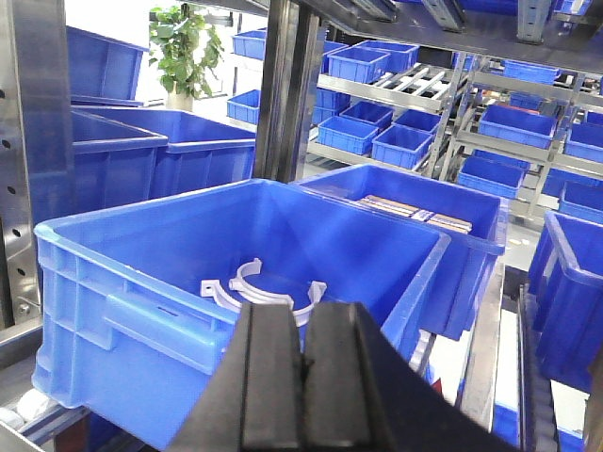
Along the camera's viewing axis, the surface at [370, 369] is 8.5 cm out.
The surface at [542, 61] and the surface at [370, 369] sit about 99.5 cm from each other.
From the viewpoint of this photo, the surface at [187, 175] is 93.5 cm away.
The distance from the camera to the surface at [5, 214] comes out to 51.2 cm.
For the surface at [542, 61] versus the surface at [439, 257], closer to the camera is the surface at [439, 257].
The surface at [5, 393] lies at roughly 46.7 cm from the camera.
